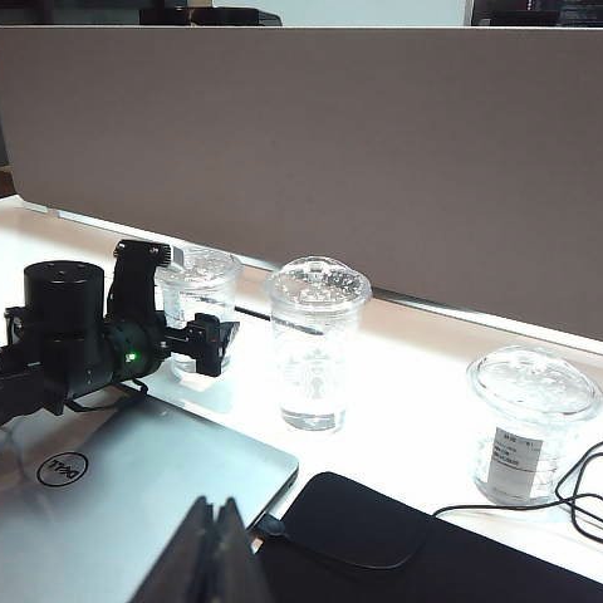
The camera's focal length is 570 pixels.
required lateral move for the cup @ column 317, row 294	Right
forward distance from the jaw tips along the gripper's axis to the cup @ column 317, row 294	35cm
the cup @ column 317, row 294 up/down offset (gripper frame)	Down: 17cm
